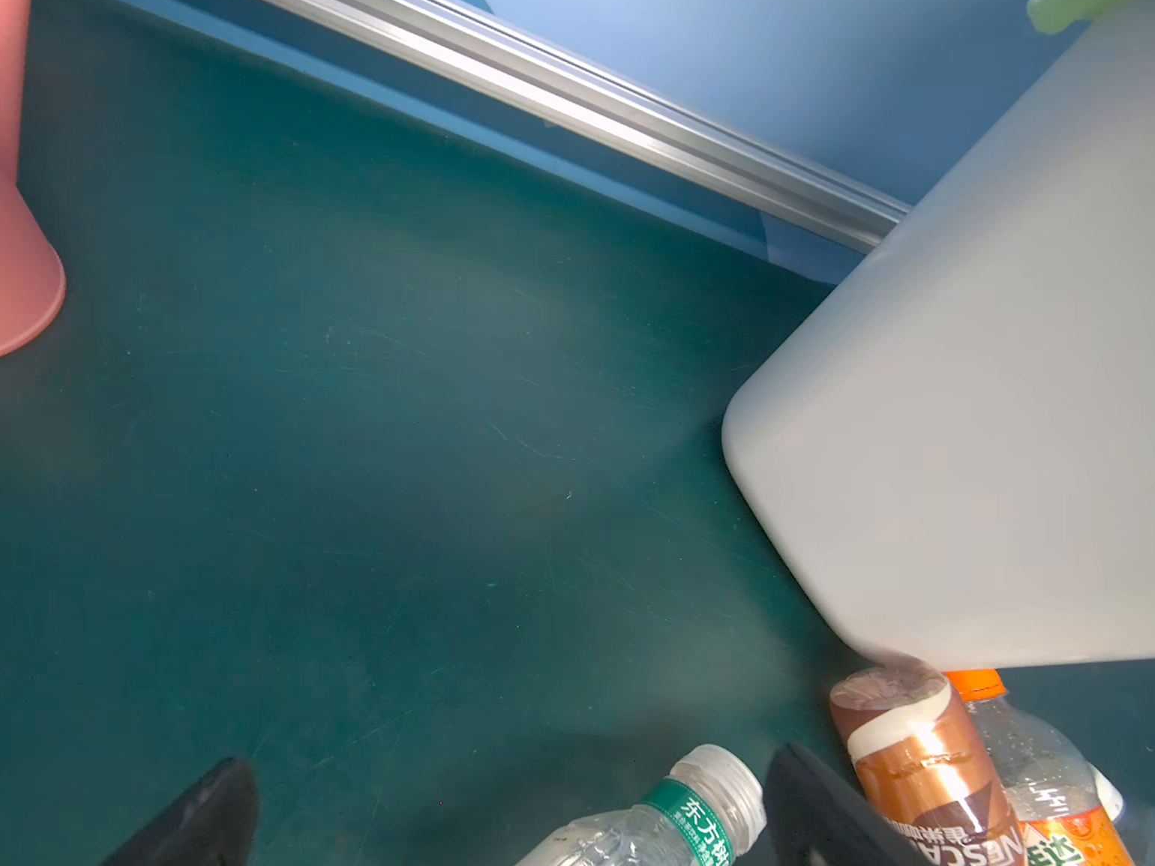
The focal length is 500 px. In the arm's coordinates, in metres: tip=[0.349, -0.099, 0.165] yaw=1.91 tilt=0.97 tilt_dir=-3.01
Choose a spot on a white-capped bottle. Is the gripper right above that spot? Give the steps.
White-capped bottle: pixel (692, 816)
Where the gripper would land: (405, 752)
Gap right in the image ≈ 0.115 m
Gap up in the image ≈ -0.024 m
Image right, in the arm's axes = (cos(yaw), sin(yaw)) = (cos(1.91), sin(1.91)) = (-0.333, 0.943)
Image up, in the arm's axes = (-sin(yaw), cos(yaw)) = (-0.943, -0.333)
Move = gap right · image right + gap up · image up = 0.115 · (-0.333, 0.943) + (-0.024) · (-0.943, -0.333) = (-0.016, 0.116) m
Goal = tip + move = (0.349, -0.099) + (-0.016, 0.116) = (0.333, 0.017) m
Length of the move = √((-0.016)² + 0.116²) = 0.117 m
Lined up (within 0.02 m)? 0.117 ≥ 0.02, so no
